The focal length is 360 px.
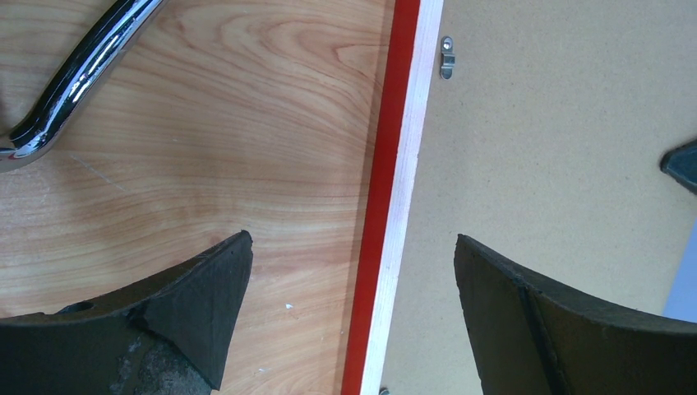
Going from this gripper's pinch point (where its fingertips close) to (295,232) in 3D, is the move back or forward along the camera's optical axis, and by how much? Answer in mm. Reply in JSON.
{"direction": "forward", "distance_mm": 41}

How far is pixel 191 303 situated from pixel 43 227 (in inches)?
3.24

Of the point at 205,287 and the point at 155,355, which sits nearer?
the point at 155,355

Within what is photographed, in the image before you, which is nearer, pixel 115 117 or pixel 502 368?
pixel 502 368

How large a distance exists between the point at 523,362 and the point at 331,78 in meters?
0.15

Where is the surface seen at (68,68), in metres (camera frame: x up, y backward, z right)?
(0.044, -0.118, -0.096)

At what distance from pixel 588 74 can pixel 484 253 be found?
0.23 meters

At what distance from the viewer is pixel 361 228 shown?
0.21m

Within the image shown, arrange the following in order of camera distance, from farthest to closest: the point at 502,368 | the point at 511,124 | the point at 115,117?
the point at 511,124 > the point at 115,117 > the point at 502,368

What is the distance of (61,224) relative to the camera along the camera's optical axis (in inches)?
5.24

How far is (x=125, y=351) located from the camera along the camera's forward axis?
67 millimetres

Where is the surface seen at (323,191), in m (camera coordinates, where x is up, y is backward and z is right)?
(0.005, -0.194, -0.017)

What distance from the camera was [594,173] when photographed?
0.996ft

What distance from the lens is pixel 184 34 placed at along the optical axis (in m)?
0.14

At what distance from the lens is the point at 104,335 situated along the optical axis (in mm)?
62

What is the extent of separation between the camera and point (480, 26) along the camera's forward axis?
209 millimetres

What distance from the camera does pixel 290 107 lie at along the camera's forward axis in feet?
0.56

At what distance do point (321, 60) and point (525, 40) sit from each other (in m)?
0.14

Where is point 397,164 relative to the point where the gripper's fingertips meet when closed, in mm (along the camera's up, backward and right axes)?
(37, -45, 25)

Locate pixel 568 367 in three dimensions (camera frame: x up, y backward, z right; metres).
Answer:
(-0.034, -0.071, 0.043)

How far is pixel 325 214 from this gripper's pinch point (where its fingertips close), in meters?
0.05

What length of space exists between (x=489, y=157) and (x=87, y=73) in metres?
0.22

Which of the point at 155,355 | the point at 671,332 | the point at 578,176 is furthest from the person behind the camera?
the point at 578,176

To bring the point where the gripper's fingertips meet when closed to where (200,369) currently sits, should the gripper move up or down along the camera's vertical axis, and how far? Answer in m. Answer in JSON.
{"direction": "down", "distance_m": 0.031}

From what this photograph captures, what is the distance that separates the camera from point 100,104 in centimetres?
13.1

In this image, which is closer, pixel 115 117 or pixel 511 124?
pixel 115 117

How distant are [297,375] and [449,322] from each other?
0.12 meters
